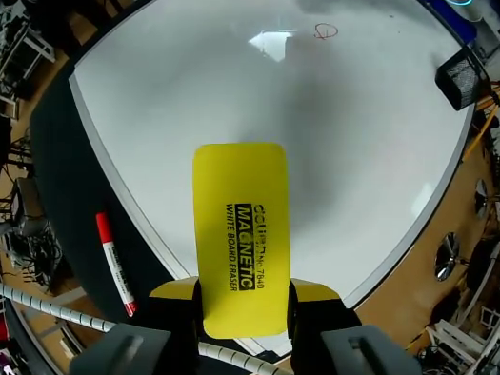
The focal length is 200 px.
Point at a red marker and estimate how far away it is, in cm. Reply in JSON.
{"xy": [103, 225], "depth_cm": 19.9}
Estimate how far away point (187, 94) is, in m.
0.203
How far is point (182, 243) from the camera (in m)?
0.195
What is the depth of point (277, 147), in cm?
9.9
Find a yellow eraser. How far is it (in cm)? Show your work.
Pixel: (241, 187)
Edge pixels: (197, 242), (289, 238)
Size in pixels = √((289 − 197)² + (242 − 238)²) = 92 px
Physical size ≈ 4.4 cm
Depth = focal length × physical size / size in pixels = 200 × 4.4 / 92 = 9.6 cm
